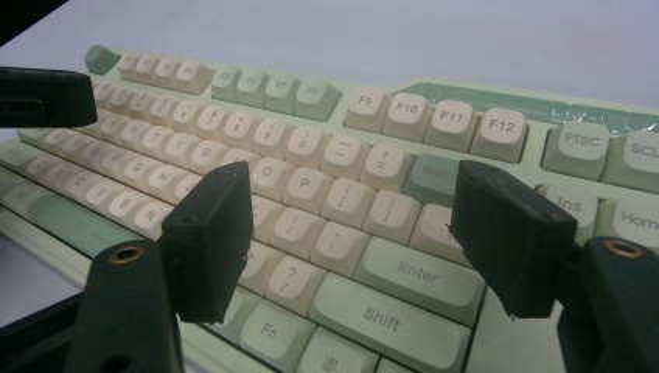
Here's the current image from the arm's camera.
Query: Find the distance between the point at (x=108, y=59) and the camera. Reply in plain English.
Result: That's 23.7 centimeters.
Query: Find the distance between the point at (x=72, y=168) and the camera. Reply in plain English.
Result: That's 18.3 centimeters.
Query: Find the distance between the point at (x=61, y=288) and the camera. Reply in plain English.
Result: That's 17.4 centimeters.
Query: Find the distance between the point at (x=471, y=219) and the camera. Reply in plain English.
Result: That's 8.4 centimeters.
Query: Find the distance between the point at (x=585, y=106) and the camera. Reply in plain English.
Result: That's 13.4 centimeters.
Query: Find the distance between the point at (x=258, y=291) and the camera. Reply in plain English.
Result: That's 12.5 centimeters.
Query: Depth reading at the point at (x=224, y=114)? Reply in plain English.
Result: Close to 17.2 centimeters.
